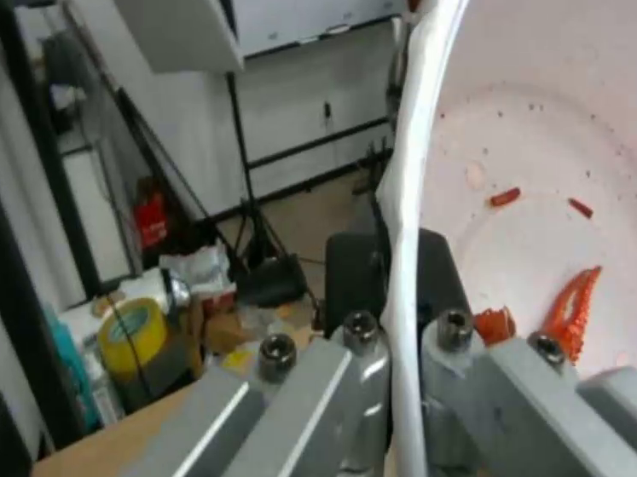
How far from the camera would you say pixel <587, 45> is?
Roughly 19.4cm.
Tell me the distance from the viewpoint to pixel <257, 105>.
Roughly 275.3cm.
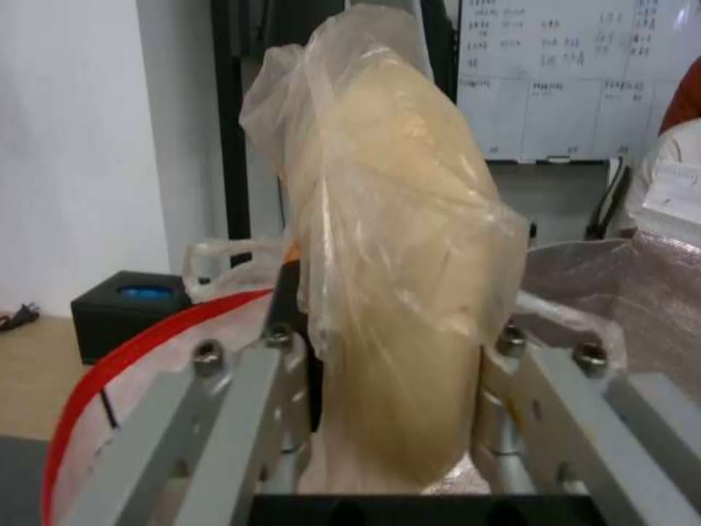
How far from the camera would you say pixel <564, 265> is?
Roughly 23.5cm.
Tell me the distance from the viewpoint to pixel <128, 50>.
Roughly 62.1cm.
